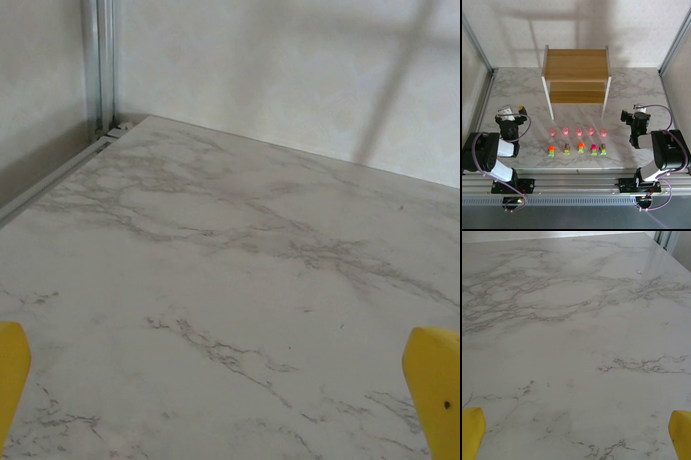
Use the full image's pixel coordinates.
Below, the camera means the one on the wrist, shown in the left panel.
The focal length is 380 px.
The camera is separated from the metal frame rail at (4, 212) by 0.335 m.
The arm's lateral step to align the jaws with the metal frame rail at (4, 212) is 0.192 m to the left.
